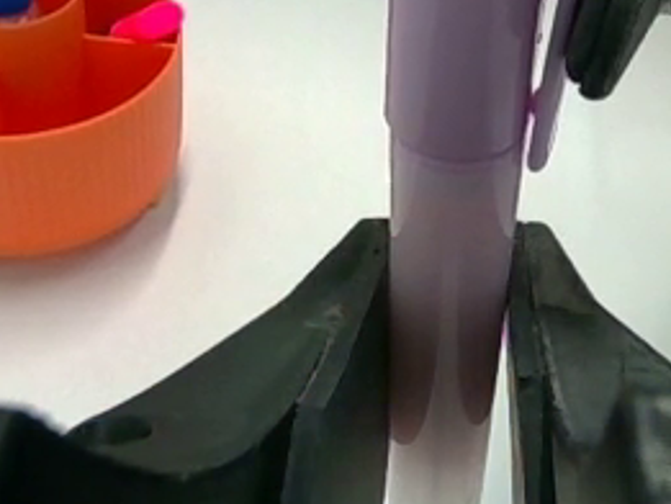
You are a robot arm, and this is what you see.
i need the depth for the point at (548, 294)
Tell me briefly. It's 109 mm away.
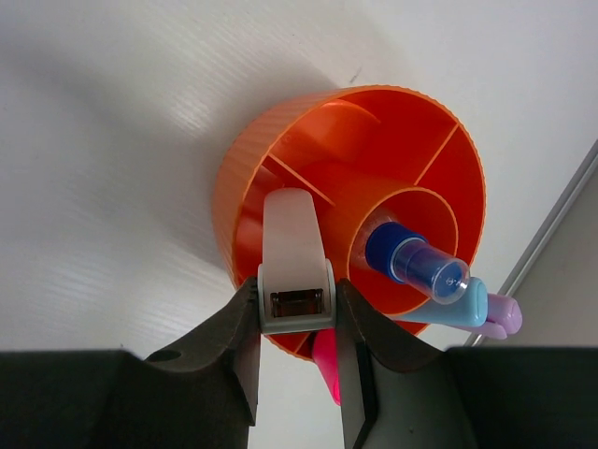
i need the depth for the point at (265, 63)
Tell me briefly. It's 232 mm away.
